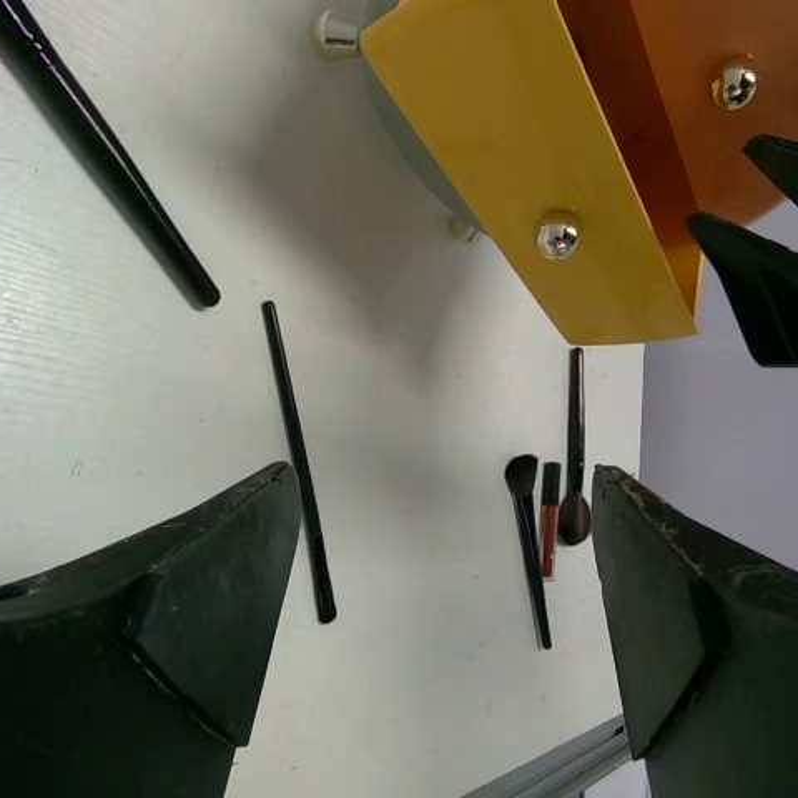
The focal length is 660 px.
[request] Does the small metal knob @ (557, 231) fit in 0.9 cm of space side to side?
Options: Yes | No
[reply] No
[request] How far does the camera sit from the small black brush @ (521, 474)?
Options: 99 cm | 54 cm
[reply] 54 cm
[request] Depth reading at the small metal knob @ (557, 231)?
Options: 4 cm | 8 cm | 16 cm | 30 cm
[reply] 30 cm
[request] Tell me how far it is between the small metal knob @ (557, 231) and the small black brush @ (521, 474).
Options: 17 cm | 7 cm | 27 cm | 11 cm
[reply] 27 cm
